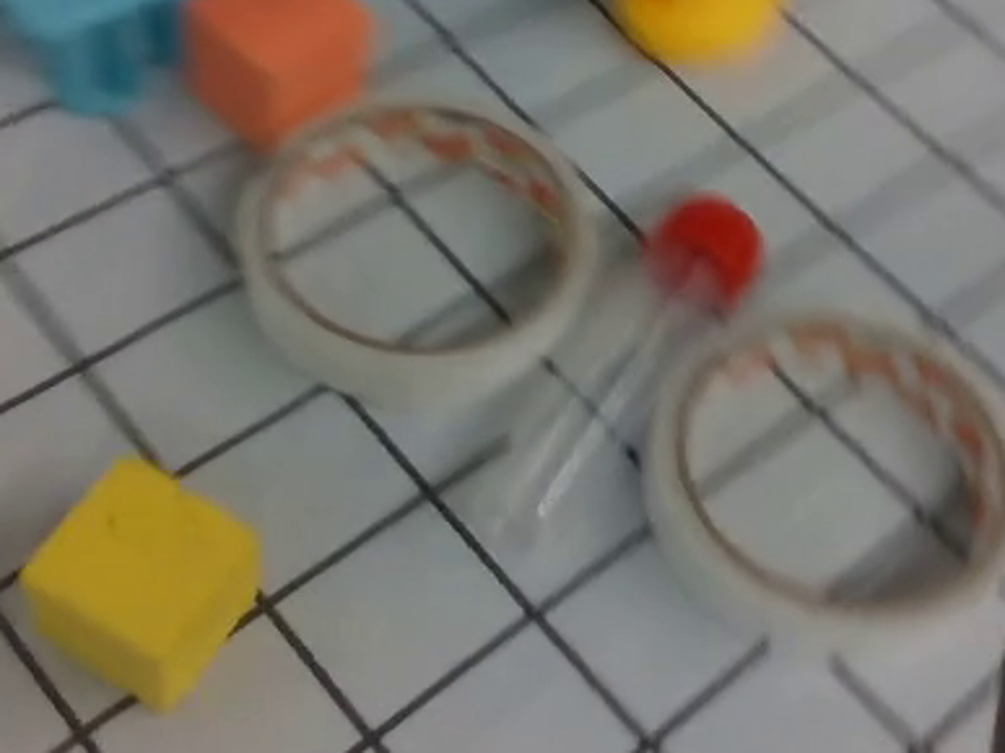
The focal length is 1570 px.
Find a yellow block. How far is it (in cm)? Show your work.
Location: (138, 585)
Edge pixels: (62, 522), (225, 638)
Apparent span = sqrt((225 - 62)^2 + (638 - 522)^2) = 200 px
Physical span: about 4.3 cm
Depth = focal length * physical span / apparent span = 1570 * 4.3 / 200 = 33.8 cm
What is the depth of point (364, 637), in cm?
36.2
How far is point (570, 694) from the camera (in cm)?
36.0
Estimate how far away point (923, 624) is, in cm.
36.8
